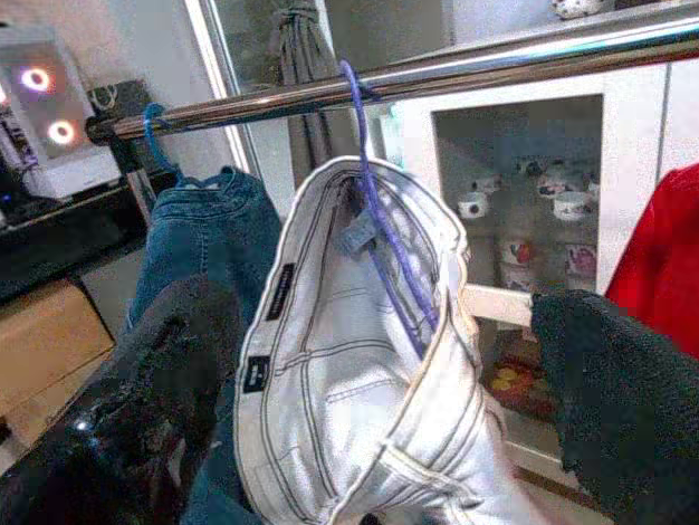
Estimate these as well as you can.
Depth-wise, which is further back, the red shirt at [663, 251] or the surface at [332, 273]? surface at [332, 273]
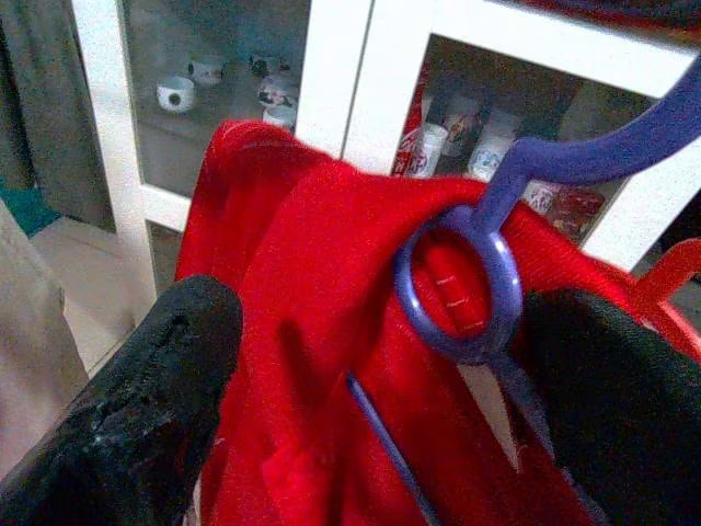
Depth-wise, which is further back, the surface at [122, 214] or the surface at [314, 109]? surface at [122, 214]
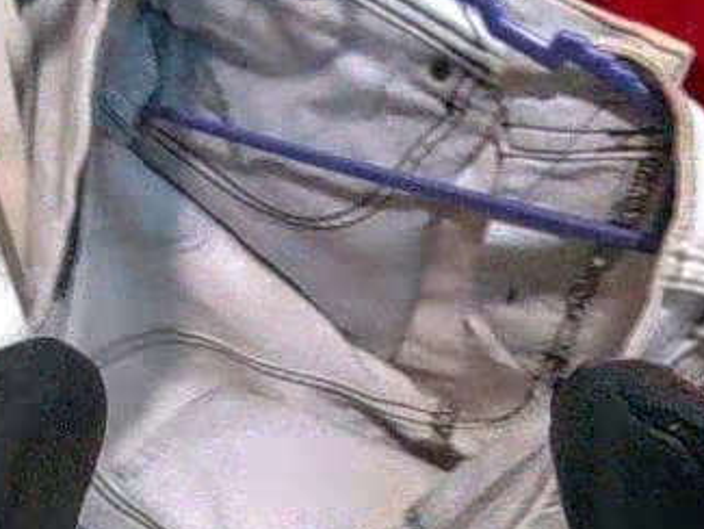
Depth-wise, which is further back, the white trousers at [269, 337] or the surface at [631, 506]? white trousers at [269, 337]
